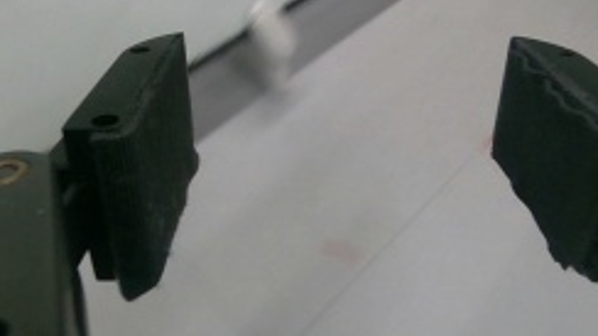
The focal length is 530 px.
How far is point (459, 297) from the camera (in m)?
0.177
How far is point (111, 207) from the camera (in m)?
0.079
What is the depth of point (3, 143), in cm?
14.9
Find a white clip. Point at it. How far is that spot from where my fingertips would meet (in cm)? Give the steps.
Where the fingertips would meet: at (337, 102), depth ≈ 10.8 cm
White clip: at (273, 28), depth ≈ 19.0 cm
Forward = object depth − fingertip depth = 19.0 − 10.8 = 8.2 cm
Right of the fingertips ≈ -1.9 cm
Down from the fingertips ≈ -3.0 cm
Total distance = √(forward² + right² + down²) = √(8.2² + (-1.9)² + (-3.0)²) = 8.9 cm
